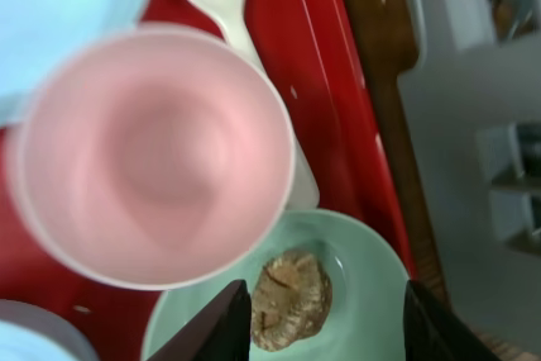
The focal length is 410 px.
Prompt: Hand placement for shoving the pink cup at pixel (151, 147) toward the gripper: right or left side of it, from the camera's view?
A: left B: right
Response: A

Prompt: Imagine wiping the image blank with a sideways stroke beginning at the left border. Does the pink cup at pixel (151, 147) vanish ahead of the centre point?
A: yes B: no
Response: A

